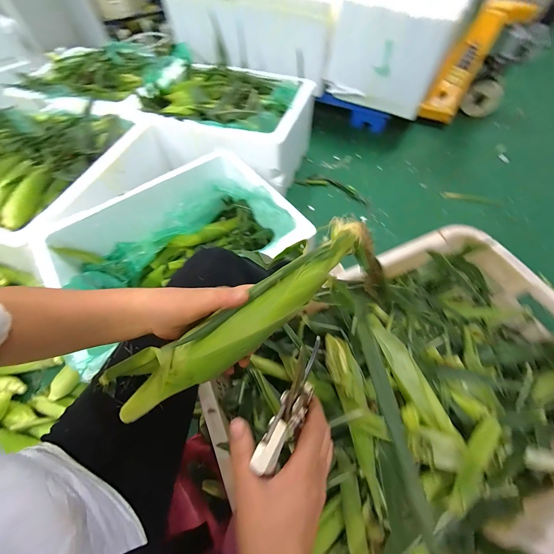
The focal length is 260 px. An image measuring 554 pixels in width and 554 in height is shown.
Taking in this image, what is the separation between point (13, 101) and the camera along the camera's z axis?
1082 millimetres

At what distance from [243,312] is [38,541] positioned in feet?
0.667

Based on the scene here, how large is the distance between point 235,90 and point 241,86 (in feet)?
0.089

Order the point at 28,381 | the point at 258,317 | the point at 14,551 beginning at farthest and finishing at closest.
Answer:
the point at 28,381
the point at 258,317
the point at 14,551

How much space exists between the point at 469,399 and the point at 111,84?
1.562 m

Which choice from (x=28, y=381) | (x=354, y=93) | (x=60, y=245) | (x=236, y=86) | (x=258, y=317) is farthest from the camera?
(x=354, y=93)

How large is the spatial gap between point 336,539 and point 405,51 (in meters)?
1.491

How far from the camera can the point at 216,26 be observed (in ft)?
3.867

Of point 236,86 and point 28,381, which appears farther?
point 236,86

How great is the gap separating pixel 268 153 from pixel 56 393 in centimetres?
95.9

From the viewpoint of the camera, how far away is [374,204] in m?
1.167

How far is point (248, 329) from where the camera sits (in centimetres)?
26.9

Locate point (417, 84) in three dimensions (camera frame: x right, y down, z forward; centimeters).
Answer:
(58.5, -80.4, 110.3)

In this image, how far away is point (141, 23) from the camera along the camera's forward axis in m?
1.875

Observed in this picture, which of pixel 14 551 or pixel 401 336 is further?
pixel 401 336

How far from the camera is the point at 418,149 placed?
4.144 ft

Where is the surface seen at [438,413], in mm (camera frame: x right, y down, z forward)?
(258, 218, 422)

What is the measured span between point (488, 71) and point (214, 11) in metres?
1.310

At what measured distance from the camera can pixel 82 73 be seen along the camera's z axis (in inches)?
42.24

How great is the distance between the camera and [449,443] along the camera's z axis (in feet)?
1.349

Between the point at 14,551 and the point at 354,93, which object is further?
the point at 354,93

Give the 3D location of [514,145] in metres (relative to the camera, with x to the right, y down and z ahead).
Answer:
(1.349, -0.746, 1.500)

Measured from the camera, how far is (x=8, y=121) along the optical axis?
2.833 feet
